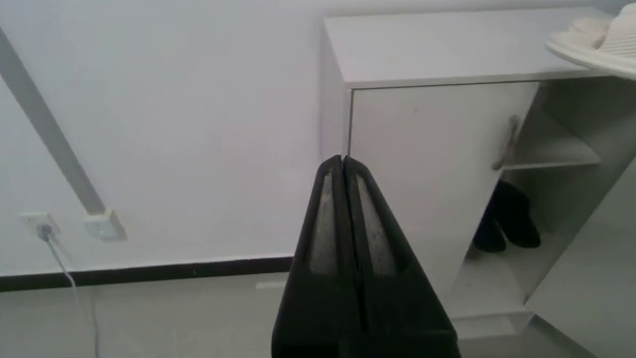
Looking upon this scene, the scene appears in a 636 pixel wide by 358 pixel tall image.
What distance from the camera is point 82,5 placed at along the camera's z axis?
1.751ft

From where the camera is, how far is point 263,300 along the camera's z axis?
3.086ft

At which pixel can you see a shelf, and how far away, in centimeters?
(555, 152), 59.6 centimeters

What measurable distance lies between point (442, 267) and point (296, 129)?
14.93 inches

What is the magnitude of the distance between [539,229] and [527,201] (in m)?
0.07

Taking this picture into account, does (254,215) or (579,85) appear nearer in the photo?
(579,85)

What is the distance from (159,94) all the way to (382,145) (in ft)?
1.44

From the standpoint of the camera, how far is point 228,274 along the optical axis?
0.98 m

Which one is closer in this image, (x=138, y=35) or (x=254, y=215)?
(x=138, y=35)

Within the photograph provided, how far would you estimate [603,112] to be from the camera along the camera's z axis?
1.904ft

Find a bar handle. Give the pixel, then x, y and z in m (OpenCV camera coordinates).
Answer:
(512, 139), at (0.245, -0.050, 0.443)

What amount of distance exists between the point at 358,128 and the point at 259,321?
2.268 ft

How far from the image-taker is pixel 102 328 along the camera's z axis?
0.89 metres

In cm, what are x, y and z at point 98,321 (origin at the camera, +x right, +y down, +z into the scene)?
(-57.7, 37.4, 90.0)

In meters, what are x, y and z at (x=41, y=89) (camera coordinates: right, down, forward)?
(-0.489, -0.158, 0.609)

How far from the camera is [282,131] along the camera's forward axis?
70.6 centimetres

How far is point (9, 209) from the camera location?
78.4 centimetres

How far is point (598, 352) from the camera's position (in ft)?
2.31

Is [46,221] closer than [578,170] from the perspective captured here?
No
